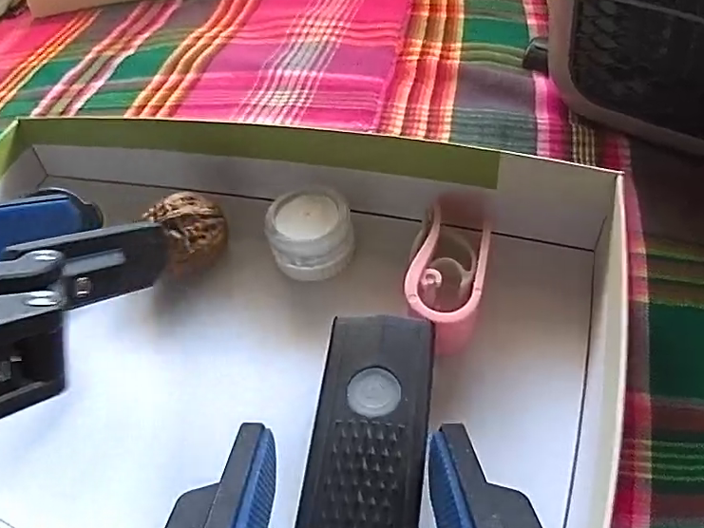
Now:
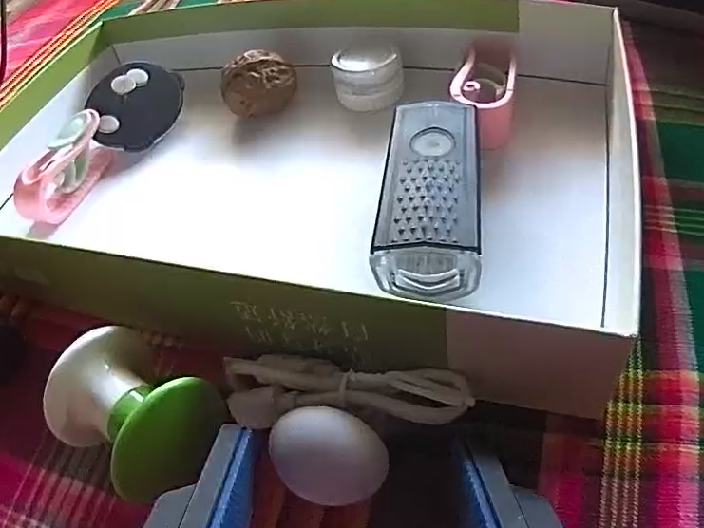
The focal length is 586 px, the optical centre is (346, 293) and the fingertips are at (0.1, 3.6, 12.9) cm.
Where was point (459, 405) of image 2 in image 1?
out of view
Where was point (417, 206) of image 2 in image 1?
[347, 500]
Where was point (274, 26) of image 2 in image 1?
[209, 151]
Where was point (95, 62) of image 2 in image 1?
[13, 169]
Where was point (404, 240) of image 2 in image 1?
out of view
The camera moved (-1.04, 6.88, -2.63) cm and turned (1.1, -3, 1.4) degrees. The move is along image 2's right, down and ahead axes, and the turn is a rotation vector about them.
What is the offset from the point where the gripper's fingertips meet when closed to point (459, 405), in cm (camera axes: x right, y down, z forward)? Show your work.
Same point in image 1: out of view, so can't triangulate
Depth ≈ 12.0 cm
Right of the camera = (x - centre x) * depth / focal length = (459 - 346) * 12.0 / 586 = 2.3 cm
Down from the camera = (y - centre y) * depth / focal length = (405 - 293) * 12.0 / 586 = 2.3 cm
From the fingertips = (right, down, depth) - fingertips = (2.3, 2.3, 12.0) - (0.1, 3.6, 12.9) = (2.2, -1.3, -0.9) cm
Between the fingers? maybe
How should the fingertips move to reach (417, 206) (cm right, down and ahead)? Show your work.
Same point in image 1: (347, 500)
Lens distortion: small
With the camera's turn undone = (347, 500) rotated by (-1.1, 3, -1.4) degrees = (383, 513)
Disparity in y = 513 - 206 = 307 px
Pixels from centre = 513 - 293 = 220 px
Depth = (focal length * move down - pixels from centre * move ahead) / disparity = (586 * 6.88 - 220 * (-2.63)) / 307 = (4031.68 - (-578.6)) / 307 = 4610.28 / 307 = 15.0 cm
Right of the camera = (x - centre x) * depth / focal length = (417 - 346) * 15.0 / 586 = 1.8 cm
Down from the camera = (y - centre y) * depth / focal length = (206 - 293) * 15.0 / 586 = -2.2 cm
From the fingertips = (right, down, depth) - fingertips = (1.8, -2.2, 15.0) - (0.1, 3.6, 12.9) = (1.7, -5.8, 2.1) cm
Between the fingers? no
